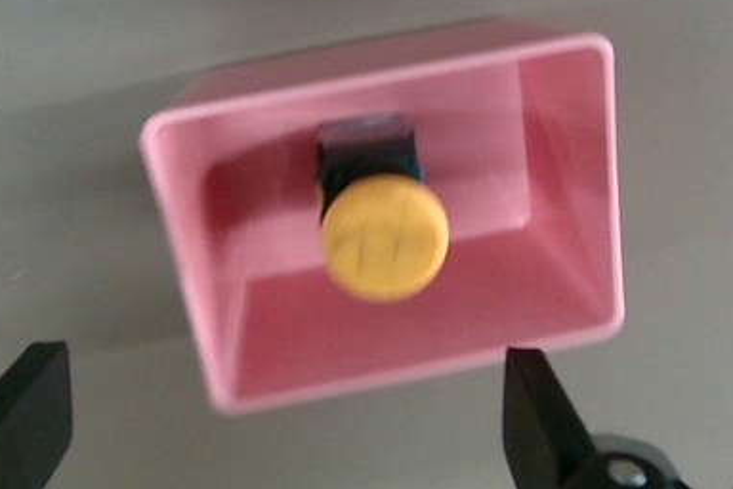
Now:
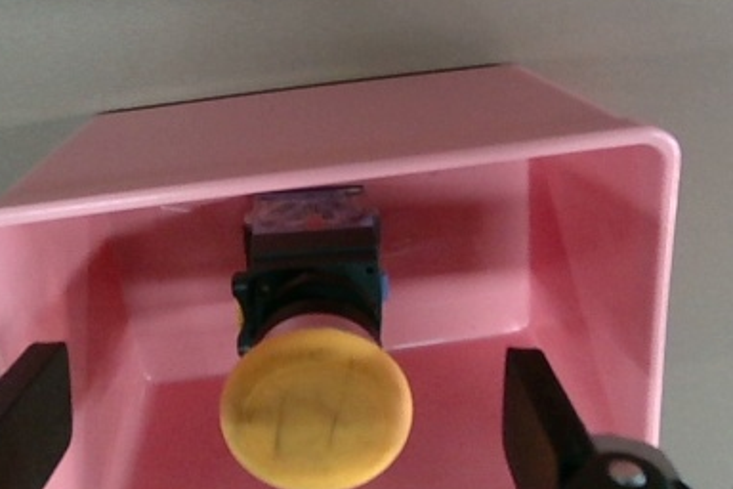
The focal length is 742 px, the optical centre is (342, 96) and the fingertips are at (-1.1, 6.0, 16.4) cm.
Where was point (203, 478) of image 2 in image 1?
[292, 330]
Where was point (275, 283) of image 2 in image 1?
[345, 171]
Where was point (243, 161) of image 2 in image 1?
[325, 76]
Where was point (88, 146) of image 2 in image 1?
[212, 80]
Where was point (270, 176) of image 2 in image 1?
[337, 83]
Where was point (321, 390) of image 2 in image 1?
[388, 217]
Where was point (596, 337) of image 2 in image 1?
[575, 202]
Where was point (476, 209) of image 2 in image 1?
[482, 123]
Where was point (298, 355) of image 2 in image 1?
[370, 195]
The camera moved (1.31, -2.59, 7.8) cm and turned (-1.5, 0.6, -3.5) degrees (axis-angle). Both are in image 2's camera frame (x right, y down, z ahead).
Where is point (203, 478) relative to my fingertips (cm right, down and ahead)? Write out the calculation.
Same point in image 1: (292, 330)
Lens distortion: small
Without the rotation = (292, 330) rotated by (1.5, -0.6, 3.5) degrees = (271, 305)
Parallax in y = 305 - 478 = -173 px
Pixels from centre = 305 - 96 = 209 px
Depth = (focal length * move down - pixels from centre * move ahead) / parallax = (742 * (-2.59) - 209 * 7.8) / (-173) = (-1921.78 - 1630.2) / (-173) = -3551.98 / (-173) = 20.5 cm
Right of the camera ~ -3.9 cm
Down from the camera ~ 10.7 cm
Offset = (right, down, depth) - fingertips = (-3.9, 10.7, 20.5) - (-1.1, 6.0, 16.4) = (-2.8, 4.7, 4.1) cm
If I closed now, would that point be between the fingertips? no
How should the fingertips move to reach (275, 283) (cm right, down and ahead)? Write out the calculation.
Same point in image 1: (345, 171)
Lens distortion: small
Without the rotation = (345, 171) rotated by (1.5, -0.6, 3.5) degrees = (333, 151)
Parallax in y = 151 - 283 = -132 px
Pixels from centre = 151 - 96 = 55 px
Depth = (focal length * move down - pixels from centre * move ahead) / parallax = (742 * (-2.59) - 55 * 7.8) / (-132) = (-1921.78 - 429) / (-132) = -2350.78 / (-132) = 17.8 cm
Right of the camera = (x - centre x) * depth / focal length = (275 - 342) * 17.8 / 742 = -1.6 cm
Down from the camera = (y - centre y) * depth / focal length = (283 - 96) * 17.8 / 742 = 4.5 cm
Offset = (right, down, depth) - fingertips = (-1.6, 4.5, 17.8) - (-1.1, 6.0, 16.4) = (-0.5, -1.5, 1.4) cm
If I closed now, would that point be between the fingertips? no
